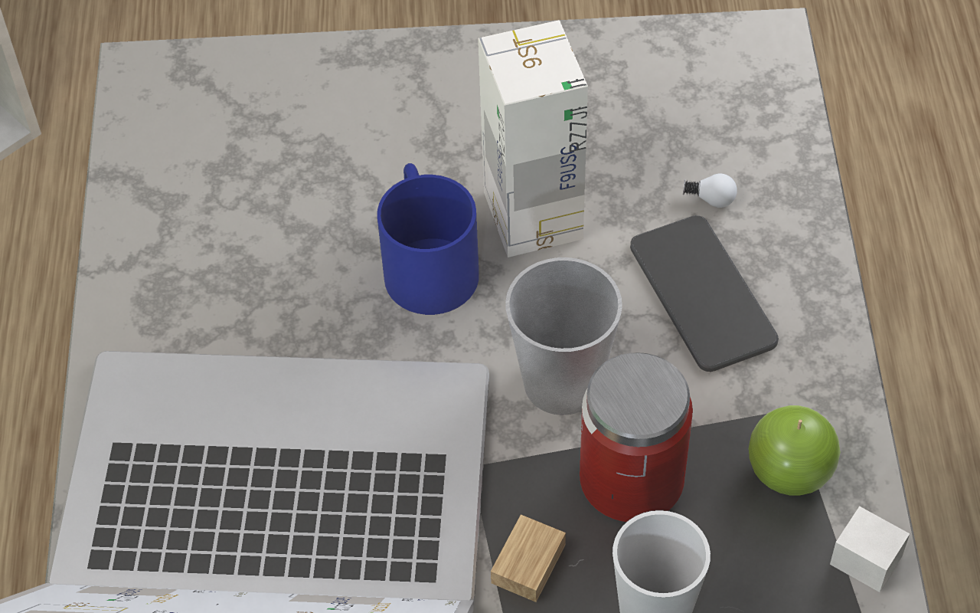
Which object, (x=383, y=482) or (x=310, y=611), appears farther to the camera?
(x=383, y=482)

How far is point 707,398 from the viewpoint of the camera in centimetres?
149.8

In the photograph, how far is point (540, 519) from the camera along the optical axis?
143.5 centimetres

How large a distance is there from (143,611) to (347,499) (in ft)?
0.76

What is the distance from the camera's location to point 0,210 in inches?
106.40

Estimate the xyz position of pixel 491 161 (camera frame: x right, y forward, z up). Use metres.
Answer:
(0.001, 1.549, 0.120)

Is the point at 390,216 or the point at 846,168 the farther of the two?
the point at 846,168

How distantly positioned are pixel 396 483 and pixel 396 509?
0.078 feet

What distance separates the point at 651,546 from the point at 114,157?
0.63m

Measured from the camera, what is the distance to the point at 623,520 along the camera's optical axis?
56.10 inches

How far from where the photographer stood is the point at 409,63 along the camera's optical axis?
1.72 metres

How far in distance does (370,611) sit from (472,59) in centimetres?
61.8

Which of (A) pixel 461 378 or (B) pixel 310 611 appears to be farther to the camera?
(A) pixel 461 378

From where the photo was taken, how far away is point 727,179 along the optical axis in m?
1.59

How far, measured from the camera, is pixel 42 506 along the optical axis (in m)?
2.41

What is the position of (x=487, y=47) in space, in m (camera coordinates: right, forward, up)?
(-0.002, 1.463, 0.202)

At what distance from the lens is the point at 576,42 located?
5.674ft

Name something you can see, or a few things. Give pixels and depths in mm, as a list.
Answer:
- phone (703, 293): 1548 mm
- box (533, 136): 1468 mm
